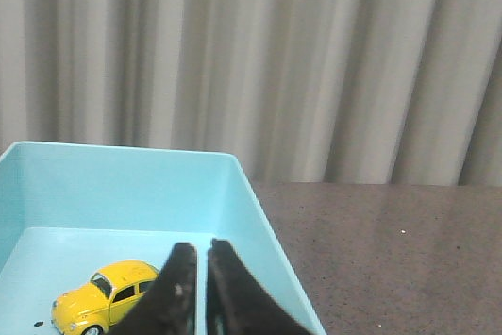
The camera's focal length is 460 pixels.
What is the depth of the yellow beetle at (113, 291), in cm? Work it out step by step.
True size ~ 8.7 cm
Endpoints: (59, 331), (150, 266)
Apparent size = sqrt((150 - 59)**2 + (331 - 266)**2) = 112 px
Depth = focal length * true size / apparent size = 460 * 8.7 / 112 = 35.7 cm
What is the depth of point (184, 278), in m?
0.09
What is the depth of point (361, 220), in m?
0.65
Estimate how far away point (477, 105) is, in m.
0.74
